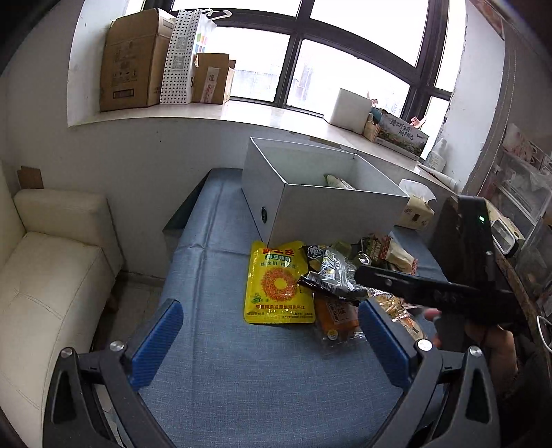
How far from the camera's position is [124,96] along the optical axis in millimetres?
485

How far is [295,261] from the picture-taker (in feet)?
0.996

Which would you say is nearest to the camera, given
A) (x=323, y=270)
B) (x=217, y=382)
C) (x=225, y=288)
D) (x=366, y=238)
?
(x=217, y=382)

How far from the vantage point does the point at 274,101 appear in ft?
2.911

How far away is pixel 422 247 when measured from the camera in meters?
0.461

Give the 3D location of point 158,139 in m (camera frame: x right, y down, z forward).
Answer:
(-0.303, -0.266, 0.464)

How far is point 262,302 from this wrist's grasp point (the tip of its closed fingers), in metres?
0.133

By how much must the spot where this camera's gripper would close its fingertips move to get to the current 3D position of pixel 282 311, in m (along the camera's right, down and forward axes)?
(0.012, 0.055, 0.121)

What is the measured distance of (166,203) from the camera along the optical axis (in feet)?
1.959

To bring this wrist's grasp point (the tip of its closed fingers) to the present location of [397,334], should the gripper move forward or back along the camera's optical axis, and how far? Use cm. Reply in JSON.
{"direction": "back", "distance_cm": 5.9}

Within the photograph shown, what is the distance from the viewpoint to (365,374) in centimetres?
20.8

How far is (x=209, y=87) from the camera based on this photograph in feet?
2.059

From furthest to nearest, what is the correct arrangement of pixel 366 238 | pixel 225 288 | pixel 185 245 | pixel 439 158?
pixel 439 158, pixel 366 238, pixel 185 245, pixel 225 288

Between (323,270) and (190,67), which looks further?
(190,67)

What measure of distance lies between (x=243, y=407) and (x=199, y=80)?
3.018ft

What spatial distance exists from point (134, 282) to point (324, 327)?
923mm

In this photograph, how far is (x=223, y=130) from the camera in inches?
18.59

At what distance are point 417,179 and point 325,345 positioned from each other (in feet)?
2.081

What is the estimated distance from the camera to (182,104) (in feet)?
1.987

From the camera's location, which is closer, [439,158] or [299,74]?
[439,158]

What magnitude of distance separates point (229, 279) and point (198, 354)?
0.113 meters

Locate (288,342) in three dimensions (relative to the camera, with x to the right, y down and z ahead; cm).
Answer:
(1.9, 12.3, 23.1)

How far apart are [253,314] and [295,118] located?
0.708 meters

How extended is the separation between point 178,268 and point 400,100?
1.342m

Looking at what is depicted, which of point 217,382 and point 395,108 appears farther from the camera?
point 395,108

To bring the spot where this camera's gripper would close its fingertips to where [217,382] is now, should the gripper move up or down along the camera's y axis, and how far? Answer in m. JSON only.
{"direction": "down", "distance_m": 0.113}

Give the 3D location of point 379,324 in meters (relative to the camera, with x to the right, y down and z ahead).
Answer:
(0.049, 0.039, 0.083)
